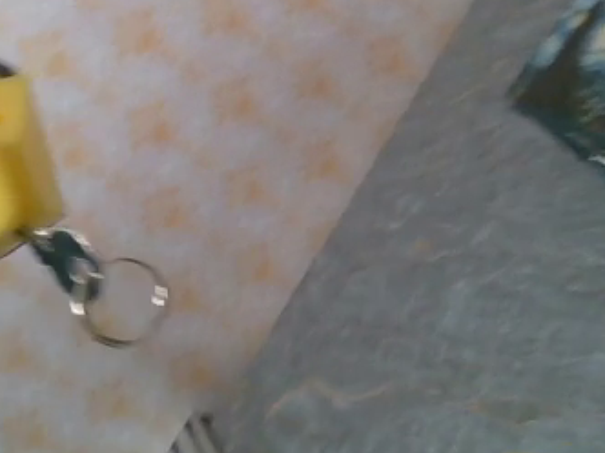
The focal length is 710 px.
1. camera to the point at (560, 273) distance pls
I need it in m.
0.471 m.
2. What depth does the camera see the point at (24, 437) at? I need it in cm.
76.4 cm.
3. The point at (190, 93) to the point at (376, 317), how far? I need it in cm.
32.0 cm.
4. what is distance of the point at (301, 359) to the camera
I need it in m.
0.690 m.
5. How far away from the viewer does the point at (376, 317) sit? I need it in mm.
621 mm.
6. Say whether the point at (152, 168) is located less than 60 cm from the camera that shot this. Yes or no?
No.
